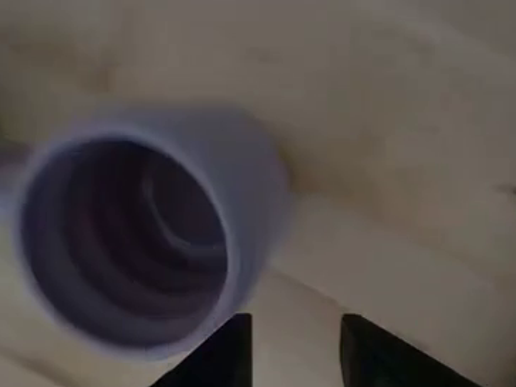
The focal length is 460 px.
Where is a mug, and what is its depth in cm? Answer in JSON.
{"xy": [178, 216], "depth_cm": 23.0}
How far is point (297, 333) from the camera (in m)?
0.259
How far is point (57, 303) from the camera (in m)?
0.150
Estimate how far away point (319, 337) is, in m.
0.257
